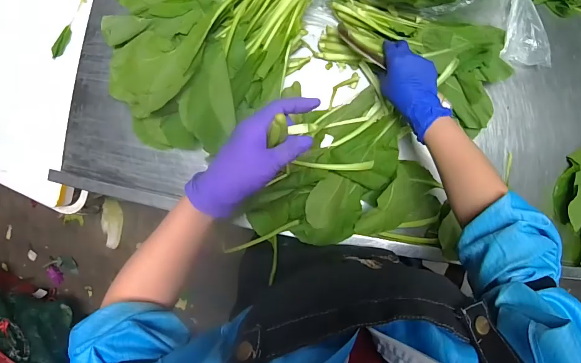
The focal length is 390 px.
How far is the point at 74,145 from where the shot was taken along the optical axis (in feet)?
1.96

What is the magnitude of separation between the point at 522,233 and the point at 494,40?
0.35 m

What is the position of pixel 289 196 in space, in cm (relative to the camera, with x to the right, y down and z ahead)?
(-0.1, 2.1, 54.6)

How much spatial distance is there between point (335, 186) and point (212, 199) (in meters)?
0.23

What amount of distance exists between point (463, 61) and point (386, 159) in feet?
0.63

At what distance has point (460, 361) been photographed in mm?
228

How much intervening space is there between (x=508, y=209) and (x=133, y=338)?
0.37 meters

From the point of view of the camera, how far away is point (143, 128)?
56.7 cm

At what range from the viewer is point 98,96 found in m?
0.59

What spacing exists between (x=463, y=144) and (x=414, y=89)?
96 mm

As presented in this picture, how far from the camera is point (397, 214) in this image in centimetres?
55.2

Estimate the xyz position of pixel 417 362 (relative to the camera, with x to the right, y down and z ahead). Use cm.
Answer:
(8.2, 10.9, 20.8)

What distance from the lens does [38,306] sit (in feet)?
3.69

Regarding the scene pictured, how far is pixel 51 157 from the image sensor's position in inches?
30.06

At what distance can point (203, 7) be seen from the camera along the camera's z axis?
51.5 centimetres

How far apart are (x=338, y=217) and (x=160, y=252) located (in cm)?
27.4

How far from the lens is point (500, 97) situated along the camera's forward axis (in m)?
0.56

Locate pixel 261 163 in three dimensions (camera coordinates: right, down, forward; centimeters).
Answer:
(-2.8, -1.8, 37.0)
